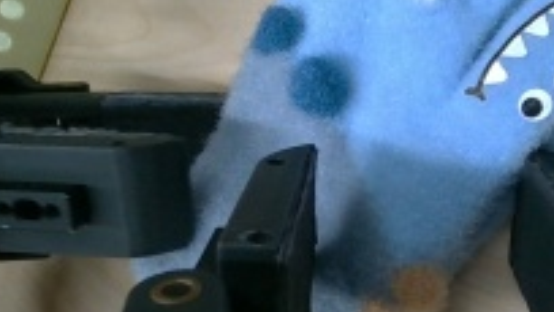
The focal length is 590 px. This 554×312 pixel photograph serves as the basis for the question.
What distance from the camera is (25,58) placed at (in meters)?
0.281

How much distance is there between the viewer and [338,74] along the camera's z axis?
0.122m

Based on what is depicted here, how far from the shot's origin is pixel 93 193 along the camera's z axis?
0.119 m

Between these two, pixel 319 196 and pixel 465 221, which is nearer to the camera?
pixel 465 221

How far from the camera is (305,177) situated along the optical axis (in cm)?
8.8

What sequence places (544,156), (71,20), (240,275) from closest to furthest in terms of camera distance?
1. (240,275)
2. (544,156)
3. (71,20)

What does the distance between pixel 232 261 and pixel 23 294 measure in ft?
0.684

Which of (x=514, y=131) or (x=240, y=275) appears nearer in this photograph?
(x=240, y=275)

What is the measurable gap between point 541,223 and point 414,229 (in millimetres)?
31

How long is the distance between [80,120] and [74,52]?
10.9cm

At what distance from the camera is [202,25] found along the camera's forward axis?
0.202 meters

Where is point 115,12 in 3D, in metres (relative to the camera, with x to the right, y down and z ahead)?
(-0.065, -0.059, 0.252)

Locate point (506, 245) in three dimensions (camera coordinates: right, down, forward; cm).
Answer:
(4.3, 1.7, 10.7)

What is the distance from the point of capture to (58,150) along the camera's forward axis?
0.118 m

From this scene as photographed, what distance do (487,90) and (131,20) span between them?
0.568ft

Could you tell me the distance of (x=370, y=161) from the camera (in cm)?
11.3

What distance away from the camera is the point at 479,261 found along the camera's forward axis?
110mm

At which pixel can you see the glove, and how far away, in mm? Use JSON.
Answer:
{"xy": [449, 55], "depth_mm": 105}
